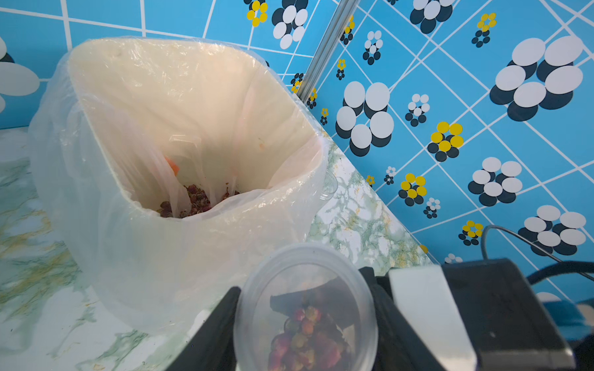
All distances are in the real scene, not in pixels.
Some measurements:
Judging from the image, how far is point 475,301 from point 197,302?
20.1 cm.
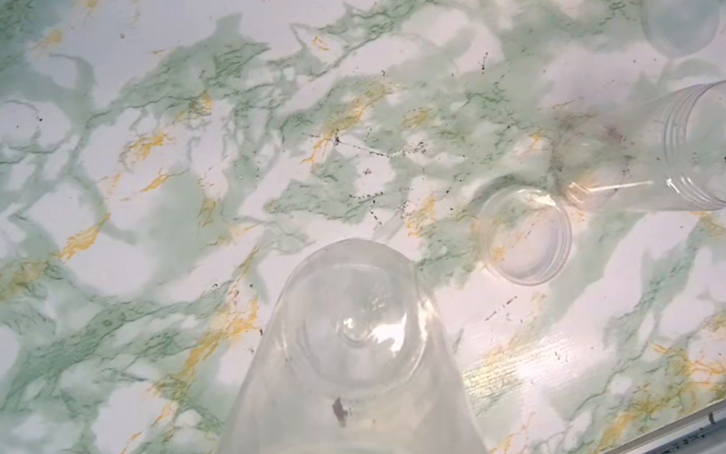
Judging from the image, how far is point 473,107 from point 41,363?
32.5 cm.
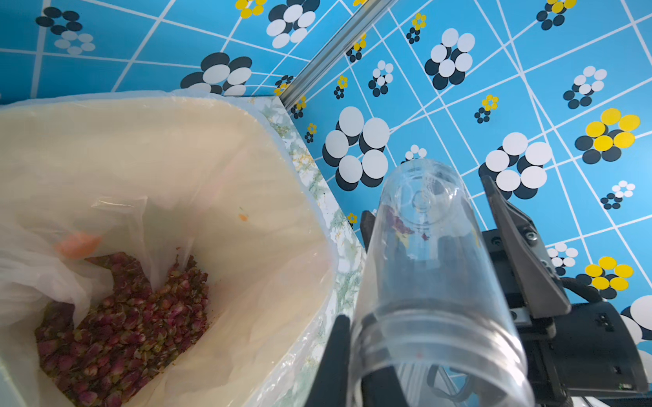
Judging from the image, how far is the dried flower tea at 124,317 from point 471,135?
66.2 cm.
